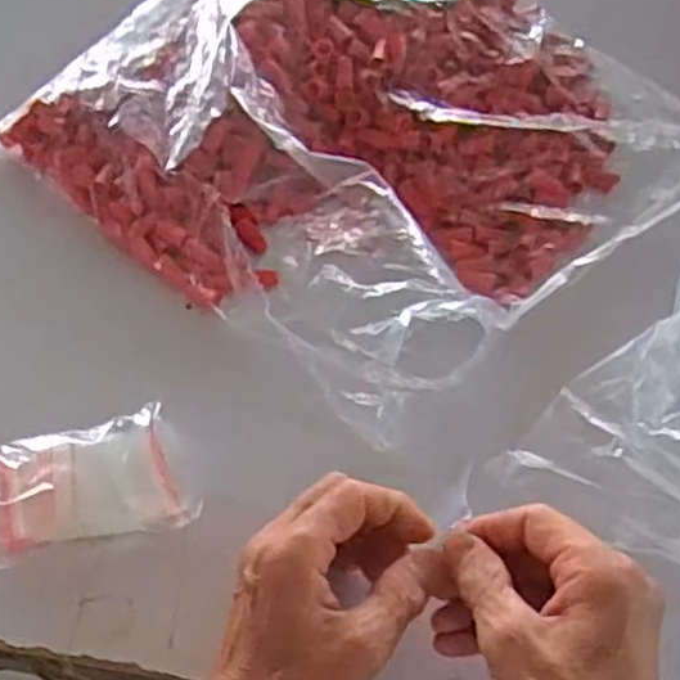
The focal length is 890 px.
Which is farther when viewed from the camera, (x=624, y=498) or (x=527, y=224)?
(x=527, y=224)

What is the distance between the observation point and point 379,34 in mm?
588

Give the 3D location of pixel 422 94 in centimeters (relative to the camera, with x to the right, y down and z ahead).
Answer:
(4.9, -14.9, 57.7)

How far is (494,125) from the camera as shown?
58.4 cm

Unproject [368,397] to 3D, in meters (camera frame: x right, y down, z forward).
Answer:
(0.015, 0.032, 0.479)

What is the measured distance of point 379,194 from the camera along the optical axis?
1.693ft

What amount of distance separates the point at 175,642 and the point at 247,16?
1.296 ft

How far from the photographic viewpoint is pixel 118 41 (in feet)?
2.005

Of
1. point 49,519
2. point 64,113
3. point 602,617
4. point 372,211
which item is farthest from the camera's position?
point 64,113

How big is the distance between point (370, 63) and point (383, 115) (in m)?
0.034

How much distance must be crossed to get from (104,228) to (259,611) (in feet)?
0.937

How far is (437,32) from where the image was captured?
60.2cm

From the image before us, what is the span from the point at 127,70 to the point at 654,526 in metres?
0.419

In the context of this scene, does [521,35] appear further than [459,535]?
Yes

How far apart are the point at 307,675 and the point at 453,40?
418 millimetres

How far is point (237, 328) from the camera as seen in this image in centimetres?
52.0

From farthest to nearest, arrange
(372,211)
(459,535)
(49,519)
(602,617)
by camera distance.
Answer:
(372,211) > (49,519) > (459,535) > (602,617)

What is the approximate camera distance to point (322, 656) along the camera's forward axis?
35.5 centimetres

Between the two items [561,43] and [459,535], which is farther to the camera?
[561,43]

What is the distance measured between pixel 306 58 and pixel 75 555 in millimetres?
339

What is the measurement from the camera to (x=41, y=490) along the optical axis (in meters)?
0.450

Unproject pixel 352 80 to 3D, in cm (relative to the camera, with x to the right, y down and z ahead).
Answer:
(0.7, -15.8, 57.7)

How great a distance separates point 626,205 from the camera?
0.587 meters
